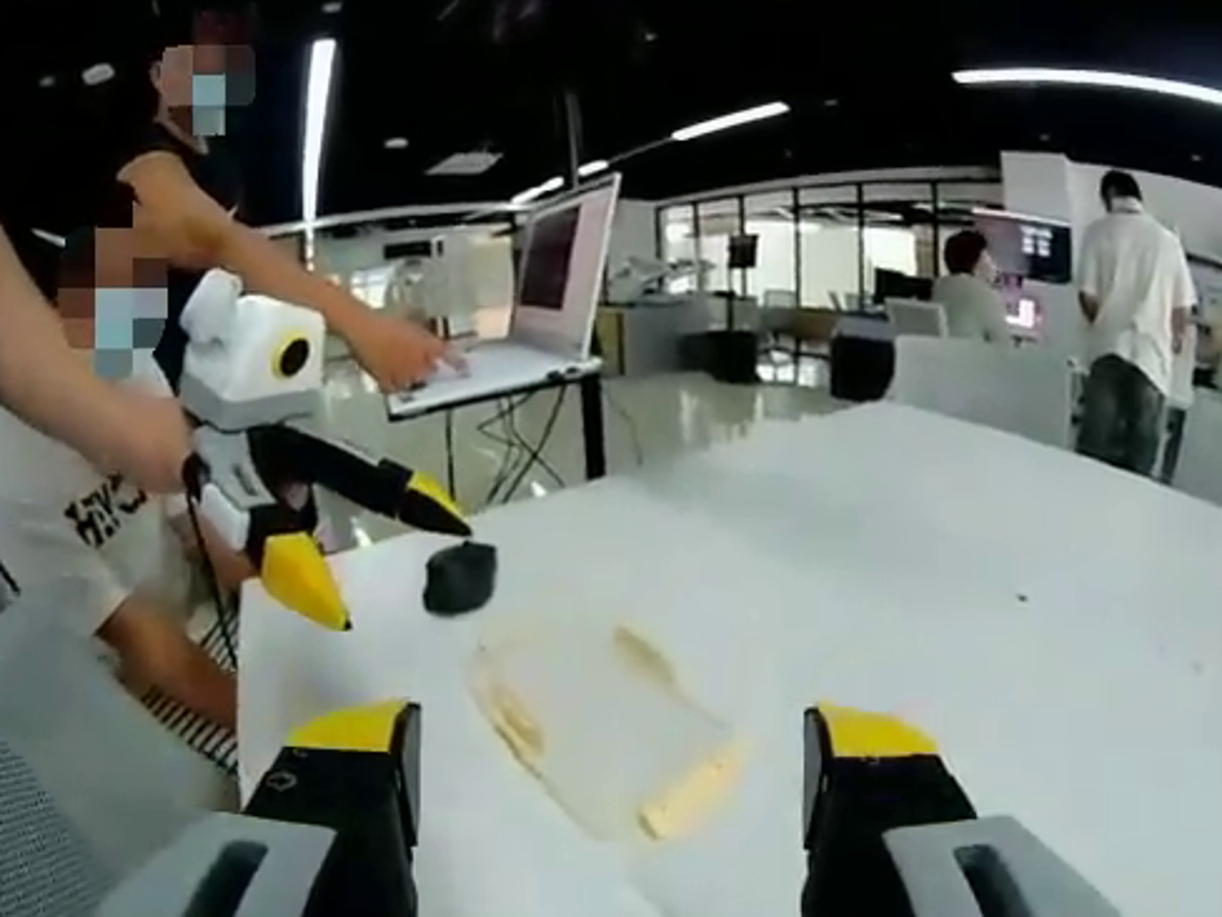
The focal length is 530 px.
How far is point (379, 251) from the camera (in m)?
4.834
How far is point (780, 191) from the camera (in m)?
4.687
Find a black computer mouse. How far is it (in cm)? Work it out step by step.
Pixel: (459, 585)
Opposite edges: (426, 578), (494, 578)
Span in pixels = 494 − 426 = 68 px
Real span ≈ 5.8 cm
Distance = focal length × real span ÷ span in pixels = 530 × 5.8 ÷ 68 = 45.2 cm
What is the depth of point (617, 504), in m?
0.607
